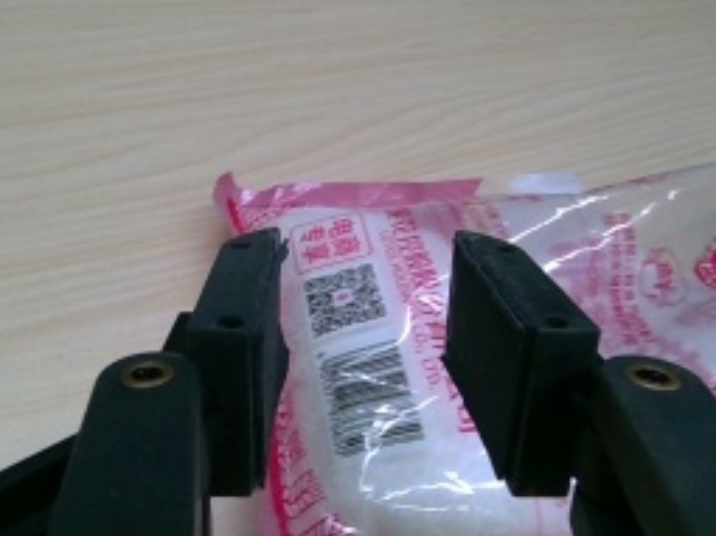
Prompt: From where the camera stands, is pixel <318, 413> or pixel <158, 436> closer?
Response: pixel <158, 436>

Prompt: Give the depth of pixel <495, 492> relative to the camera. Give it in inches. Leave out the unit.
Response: 5.9

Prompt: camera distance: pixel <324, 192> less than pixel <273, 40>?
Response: Yes

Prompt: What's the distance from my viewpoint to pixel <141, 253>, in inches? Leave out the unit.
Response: 8.7

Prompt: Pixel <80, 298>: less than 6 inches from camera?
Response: No

